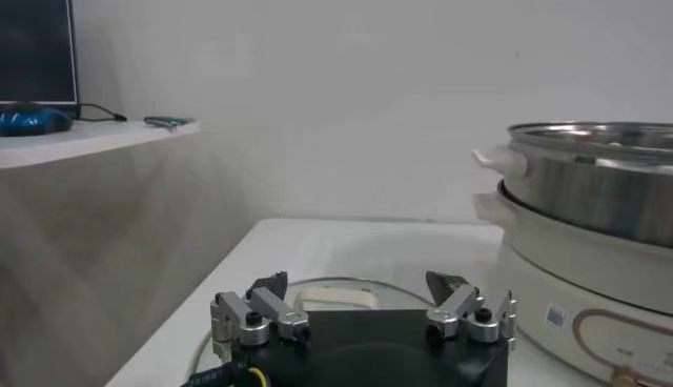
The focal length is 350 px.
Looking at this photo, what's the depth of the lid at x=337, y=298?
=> Maybe 0.343m.
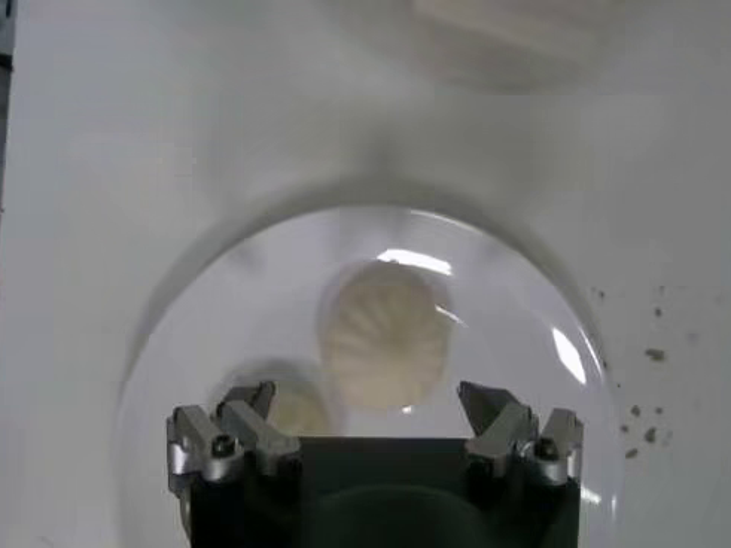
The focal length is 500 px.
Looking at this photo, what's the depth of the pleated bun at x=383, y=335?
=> Maybe 0.313m.
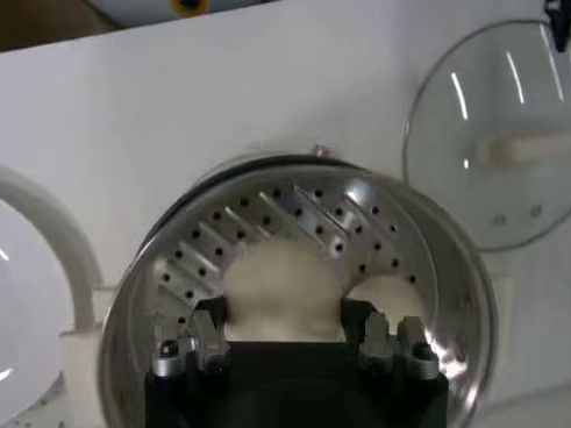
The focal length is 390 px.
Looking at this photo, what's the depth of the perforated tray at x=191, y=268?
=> Maybe 0.314m.
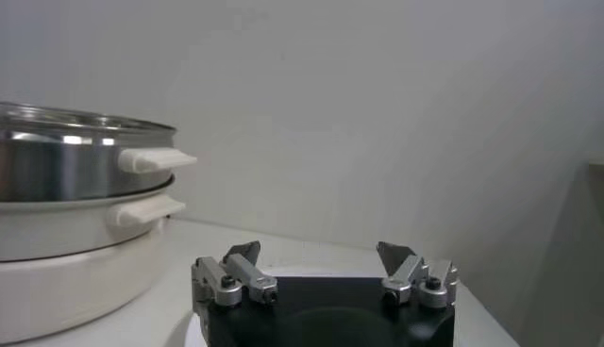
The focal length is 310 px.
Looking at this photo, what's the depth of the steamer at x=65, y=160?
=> Maybe 0.280m.
